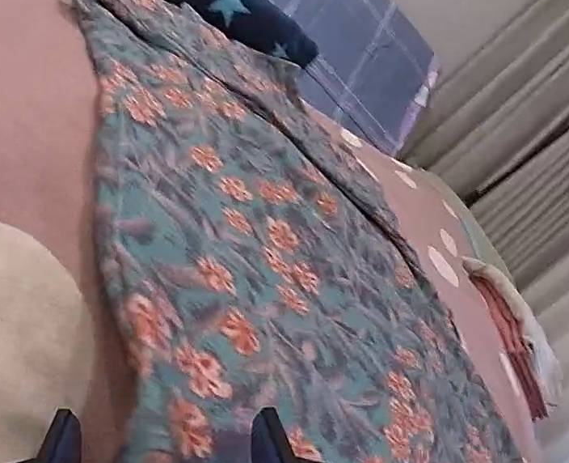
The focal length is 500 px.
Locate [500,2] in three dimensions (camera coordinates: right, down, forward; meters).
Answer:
(0.944, -0.956, 1.784)

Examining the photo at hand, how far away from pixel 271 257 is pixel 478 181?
1723 millimetres

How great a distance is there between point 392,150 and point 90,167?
62.09 inches

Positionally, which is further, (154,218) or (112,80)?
(112,80)

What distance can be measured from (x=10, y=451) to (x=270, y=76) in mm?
569

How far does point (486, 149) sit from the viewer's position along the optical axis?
1.784 m

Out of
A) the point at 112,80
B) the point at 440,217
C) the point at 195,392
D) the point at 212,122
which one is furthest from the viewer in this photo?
the point at 440,217

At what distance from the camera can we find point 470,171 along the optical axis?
1804 mm

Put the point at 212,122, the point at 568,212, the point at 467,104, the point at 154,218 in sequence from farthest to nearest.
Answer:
the point at 467,104 → the point at 568,212 → the point at 212,122 → the point at 154,218

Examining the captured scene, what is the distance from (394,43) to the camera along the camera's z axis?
1571 mm

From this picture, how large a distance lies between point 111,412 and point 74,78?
17.2 centimetres

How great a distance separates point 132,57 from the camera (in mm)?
287

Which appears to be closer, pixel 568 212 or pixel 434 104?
pixel 568 212

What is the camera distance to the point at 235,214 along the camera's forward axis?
239 mm

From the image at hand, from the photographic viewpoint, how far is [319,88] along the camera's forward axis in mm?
1419

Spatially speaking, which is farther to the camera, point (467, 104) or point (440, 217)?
point (467, 104)

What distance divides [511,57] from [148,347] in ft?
6.929

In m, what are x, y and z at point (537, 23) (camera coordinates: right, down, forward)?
(1.111, -0.887, 1.780)

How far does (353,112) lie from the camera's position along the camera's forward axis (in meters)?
1.521

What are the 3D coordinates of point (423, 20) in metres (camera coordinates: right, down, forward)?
(0.558, -0.793, 1.721)

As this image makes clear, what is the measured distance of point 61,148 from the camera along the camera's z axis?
0.577 feet

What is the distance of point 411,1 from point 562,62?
64.0 cm

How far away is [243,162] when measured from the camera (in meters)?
0.293
